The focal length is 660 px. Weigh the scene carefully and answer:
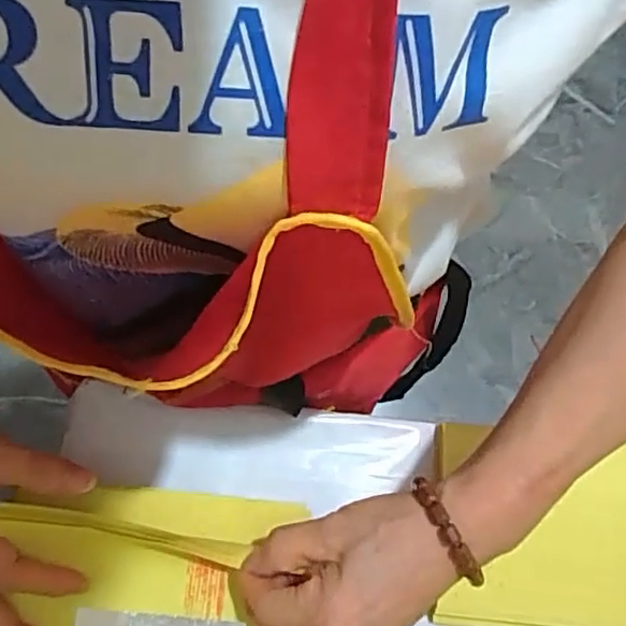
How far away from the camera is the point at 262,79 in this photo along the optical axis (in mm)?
162

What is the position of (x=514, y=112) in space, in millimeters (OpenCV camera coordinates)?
(54, -54, 187)

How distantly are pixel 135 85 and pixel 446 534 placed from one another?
0.218m

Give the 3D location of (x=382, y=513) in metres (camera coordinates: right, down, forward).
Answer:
(0.031, 0.092, 0.296)

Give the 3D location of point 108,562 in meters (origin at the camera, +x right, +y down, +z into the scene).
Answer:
(-0.108, 0.131, 0.332)

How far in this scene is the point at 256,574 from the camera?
1.041ft

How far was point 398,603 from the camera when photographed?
0.289 m

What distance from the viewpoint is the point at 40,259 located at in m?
0.207

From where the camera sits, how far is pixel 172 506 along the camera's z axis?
13.99 inches

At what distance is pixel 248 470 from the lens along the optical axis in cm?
40.4

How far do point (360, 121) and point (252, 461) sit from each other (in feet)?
0.932

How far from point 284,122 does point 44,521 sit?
254mm

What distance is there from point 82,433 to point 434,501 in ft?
0.719

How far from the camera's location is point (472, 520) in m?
0.289

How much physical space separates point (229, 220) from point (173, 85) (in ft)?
0.144

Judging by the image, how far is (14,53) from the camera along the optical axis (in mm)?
153

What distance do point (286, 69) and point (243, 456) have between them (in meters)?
0.287

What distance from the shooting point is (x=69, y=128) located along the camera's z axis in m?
0.162
